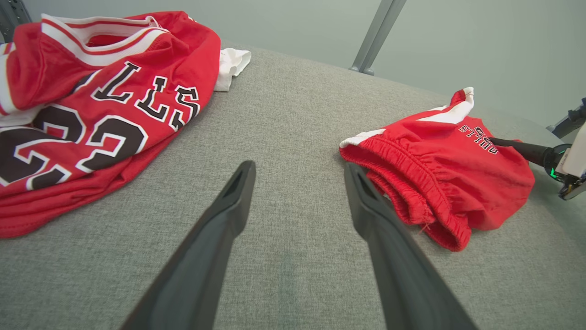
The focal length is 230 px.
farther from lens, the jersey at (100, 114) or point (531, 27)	Point (531, 27)
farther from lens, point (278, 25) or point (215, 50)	Point (278, 25)
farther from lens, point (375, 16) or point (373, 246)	Point (375, 16)
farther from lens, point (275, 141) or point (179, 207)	Point (275, 141)
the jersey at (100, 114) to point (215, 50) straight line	0.13 m
